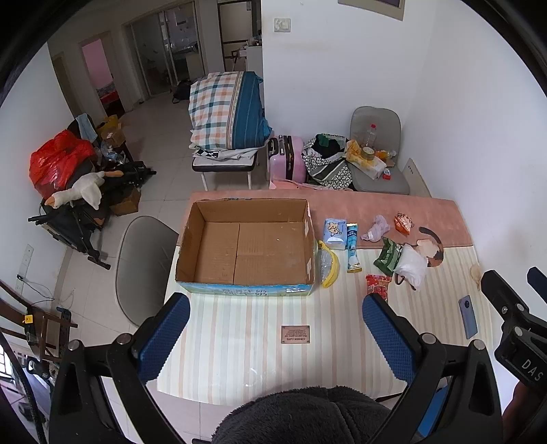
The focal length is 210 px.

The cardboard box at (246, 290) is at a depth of 49.8 centimetres.
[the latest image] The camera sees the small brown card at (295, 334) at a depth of 50.6 centimetres.
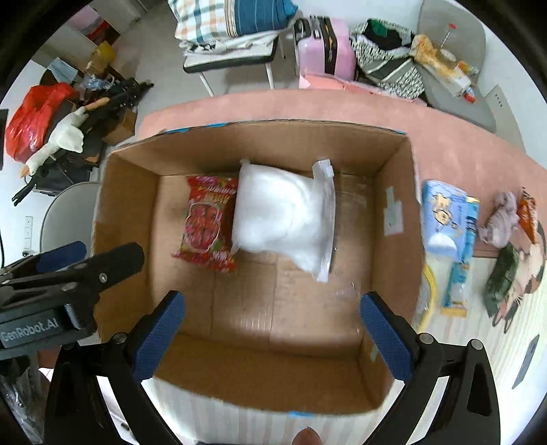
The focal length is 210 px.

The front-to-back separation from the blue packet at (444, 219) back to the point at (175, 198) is 9.1 centimetres.
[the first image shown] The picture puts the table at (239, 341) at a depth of 49.6 centimetres.
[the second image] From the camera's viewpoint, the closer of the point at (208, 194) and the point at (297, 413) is the point at (297, 413).
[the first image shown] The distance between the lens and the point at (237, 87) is 112.6 centimetres.
